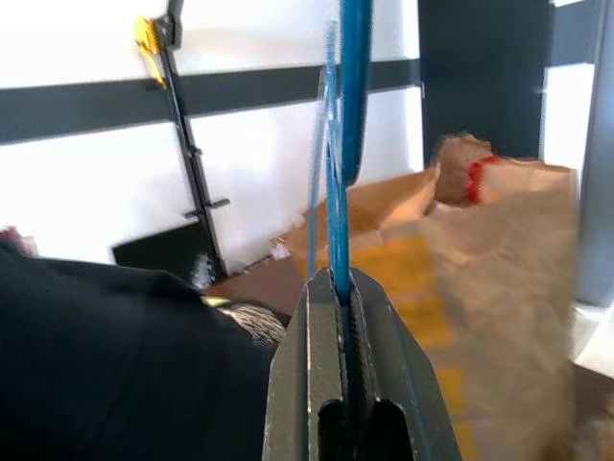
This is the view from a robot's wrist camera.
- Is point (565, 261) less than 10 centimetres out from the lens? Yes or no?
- No
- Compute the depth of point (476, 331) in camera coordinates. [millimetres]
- 231 millimetres
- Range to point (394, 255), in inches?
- 9.0 inches
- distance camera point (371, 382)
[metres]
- 0.066 metres
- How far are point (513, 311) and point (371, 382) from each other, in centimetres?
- 21.3 centimetres
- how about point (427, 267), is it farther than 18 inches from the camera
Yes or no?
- No
